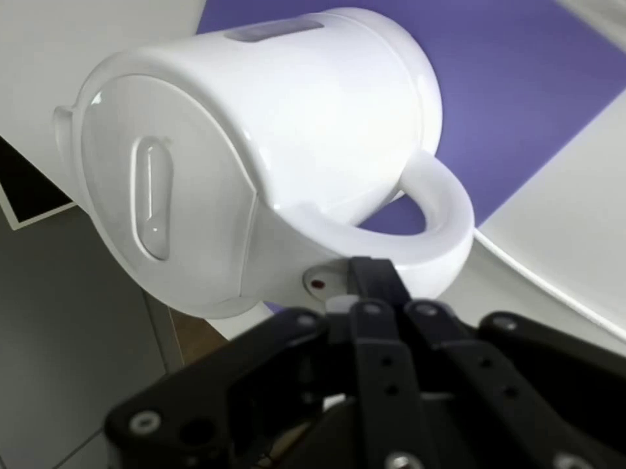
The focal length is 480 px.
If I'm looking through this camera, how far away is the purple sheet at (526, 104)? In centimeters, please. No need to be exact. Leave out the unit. 28
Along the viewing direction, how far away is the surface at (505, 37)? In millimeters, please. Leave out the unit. 275
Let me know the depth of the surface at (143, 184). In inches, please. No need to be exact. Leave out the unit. 8
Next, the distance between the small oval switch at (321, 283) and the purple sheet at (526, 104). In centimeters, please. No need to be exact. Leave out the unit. 19
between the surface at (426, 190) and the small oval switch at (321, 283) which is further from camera surface at (426, 190)
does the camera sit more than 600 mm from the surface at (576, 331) No
